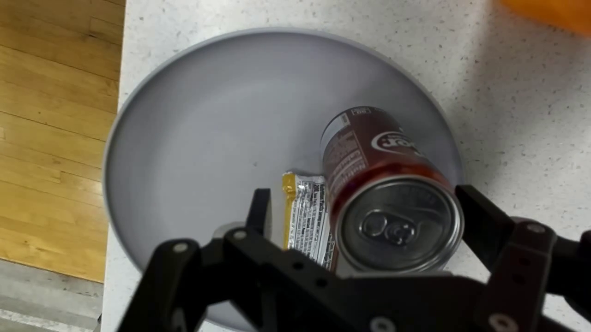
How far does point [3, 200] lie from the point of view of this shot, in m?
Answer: 1.317 m.
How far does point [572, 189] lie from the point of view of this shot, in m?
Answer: 0.251 m.
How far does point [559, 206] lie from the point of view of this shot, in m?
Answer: 0.258 m.
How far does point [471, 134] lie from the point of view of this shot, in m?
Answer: 0.235 m.
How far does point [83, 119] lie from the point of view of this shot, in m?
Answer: 1.168 m.
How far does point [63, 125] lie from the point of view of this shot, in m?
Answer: 1.179 m.
